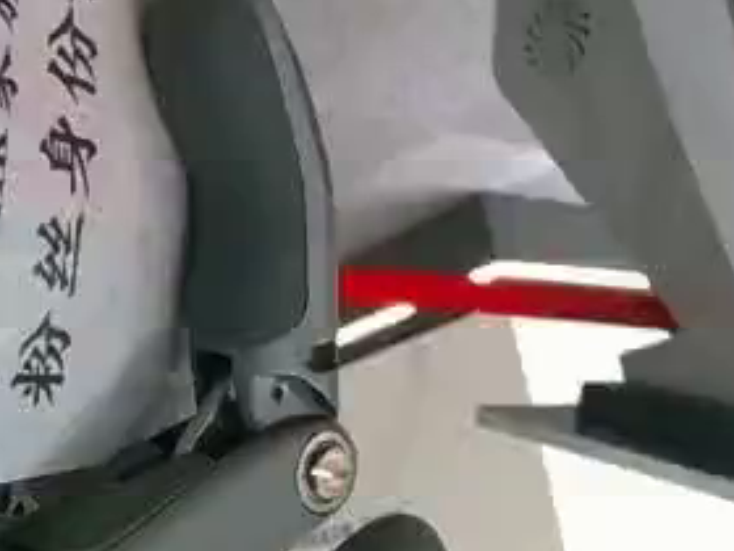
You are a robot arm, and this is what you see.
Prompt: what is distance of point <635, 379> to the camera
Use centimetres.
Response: 119.6 cm

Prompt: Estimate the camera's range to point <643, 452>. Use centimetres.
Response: 106.0 cm

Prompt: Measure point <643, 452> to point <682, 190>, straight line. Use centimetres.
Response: 27.7 cm

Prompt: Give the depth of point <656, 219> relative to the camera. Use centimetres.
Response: 119.3 cm

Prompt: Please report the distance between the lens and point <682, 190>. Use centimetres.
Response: 117.0 cm

